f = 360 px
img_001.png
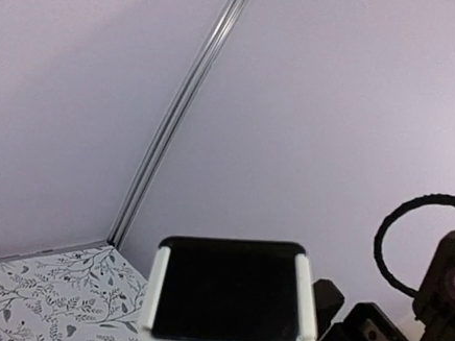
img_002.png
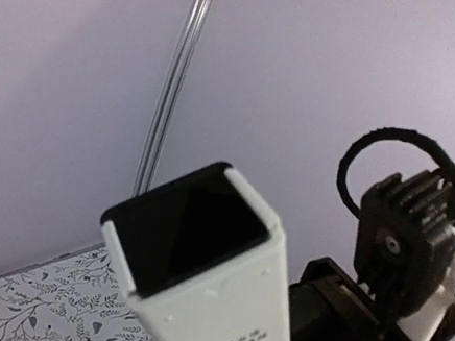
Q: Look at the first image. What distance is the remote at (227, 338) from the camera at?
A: approx. 2.1 in
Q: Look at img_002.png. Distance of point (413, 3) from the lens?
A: approx. 23.1 in
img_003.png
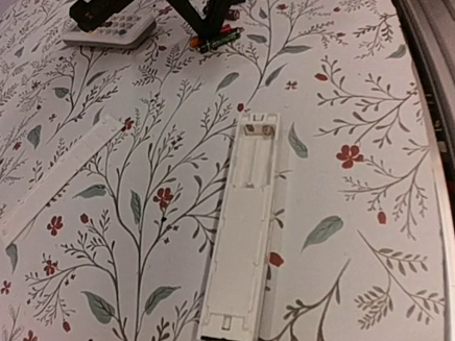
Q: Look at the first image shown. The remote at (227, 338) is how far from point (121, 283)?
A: approx. 30.3 in
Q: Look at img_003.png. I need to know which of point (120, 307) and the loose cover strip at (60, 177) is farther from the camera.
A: the loose cover strip at (60, 177)
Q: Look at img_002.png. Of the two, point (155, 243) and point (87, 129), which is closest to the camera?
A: point (155, 243)
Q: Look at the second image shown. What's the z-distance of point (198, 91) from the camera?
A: approx. 32.4 in
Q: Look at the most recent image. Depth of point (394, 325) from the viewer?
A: approx. 6.6 in
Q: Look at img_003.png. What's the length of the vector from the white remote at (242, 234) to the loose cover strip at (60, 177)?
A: approx. 7.1 in
